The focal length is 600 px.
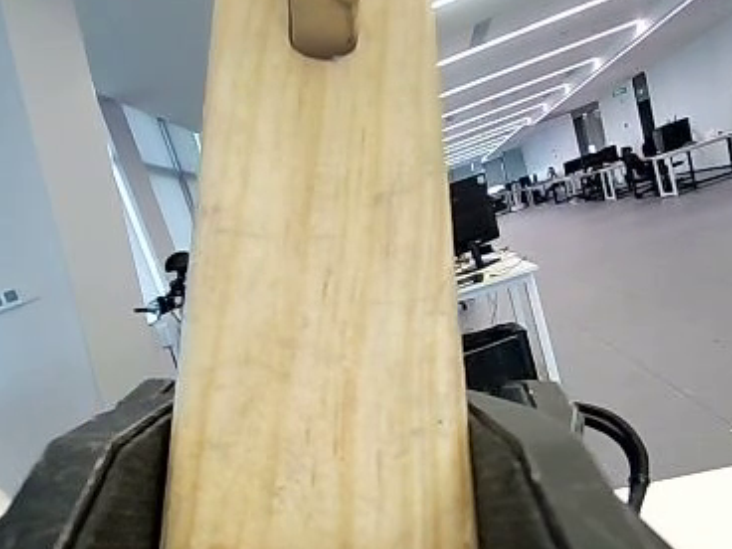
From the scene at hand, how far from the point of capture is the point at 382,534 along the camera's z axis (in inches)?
2.81

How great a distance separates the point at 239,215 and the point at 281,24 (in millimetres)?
37

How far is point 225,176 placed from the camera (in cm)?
9.6

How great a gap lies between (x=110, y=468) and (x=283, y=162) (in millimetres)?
54

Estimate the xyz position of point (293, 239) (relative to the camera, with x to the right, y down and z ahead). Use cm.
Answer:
(-1.1, -0.5, 9.2)

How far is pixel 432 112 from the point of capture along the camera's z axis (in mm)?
104

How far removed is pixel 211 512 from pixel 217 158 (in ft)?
0.180

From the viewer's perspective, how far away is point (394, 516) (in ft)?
0.238

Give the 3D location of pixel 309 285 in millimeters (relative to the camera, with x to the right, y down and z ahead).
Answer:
(-8, 2, 88)

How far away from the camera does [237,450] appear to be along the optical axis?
76mm

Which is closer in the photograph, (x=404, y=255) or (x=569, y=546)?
(x=569, y=546)

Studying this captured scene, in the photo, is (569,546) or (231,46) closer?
(569,546)

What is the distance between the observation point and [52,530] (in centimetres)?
5.4

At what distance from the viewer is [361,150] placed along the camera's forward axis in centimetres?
10.0

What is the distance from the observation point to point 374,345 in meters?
0.084

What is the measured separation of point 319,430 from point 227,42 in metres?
0.069

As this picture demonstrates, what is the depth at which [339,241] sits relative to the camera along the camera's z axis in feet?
0.302

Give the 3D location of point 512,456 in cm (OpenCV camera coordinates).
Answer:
(1.7, 2.1, 6.8)

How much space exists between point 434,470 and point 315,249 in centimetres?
3.7
